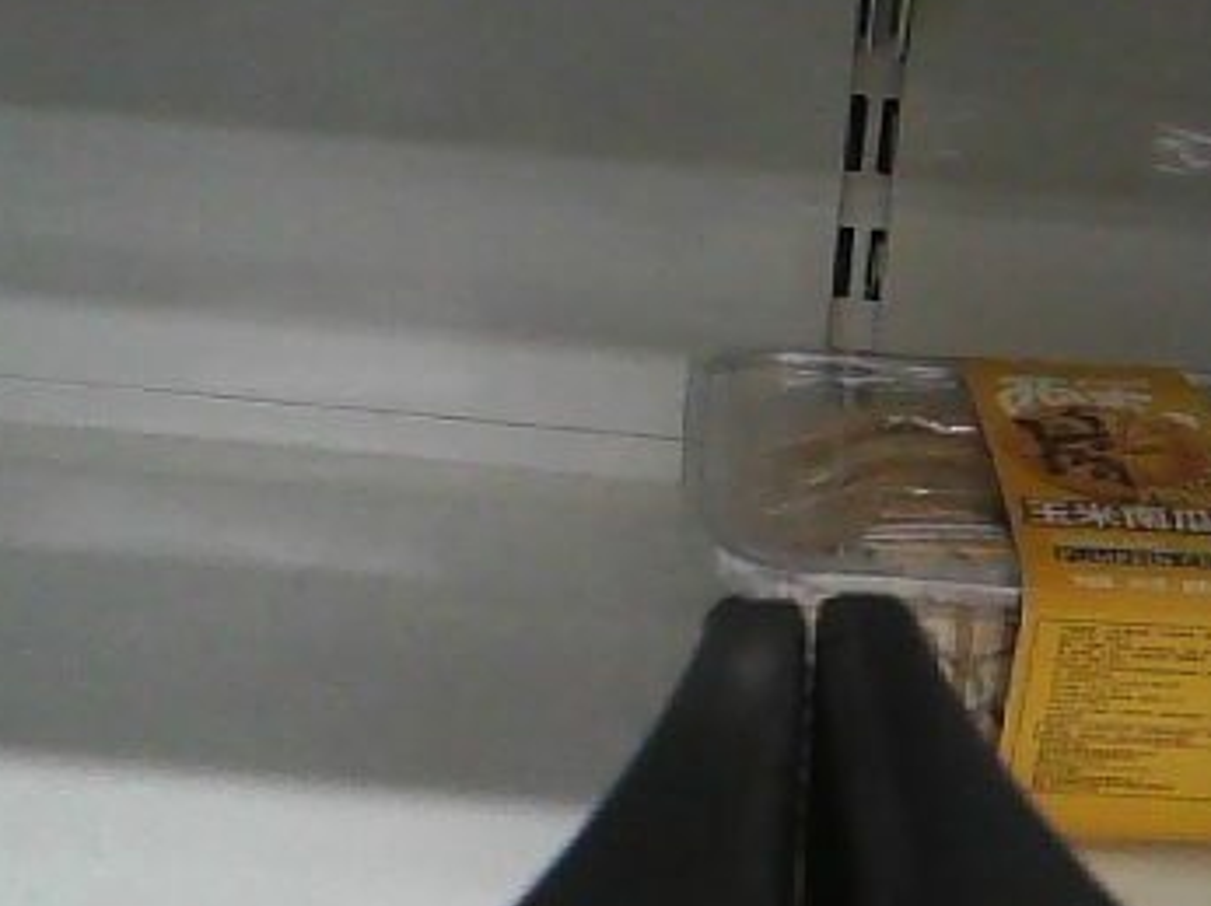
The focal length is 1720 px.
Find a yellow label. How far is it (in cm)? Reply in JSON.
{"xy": [1170, 599], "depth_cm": 43.0}
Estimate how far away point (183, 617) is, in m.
0.559
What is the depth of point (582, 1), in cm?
60.5
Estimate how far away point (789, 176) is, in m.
0.624
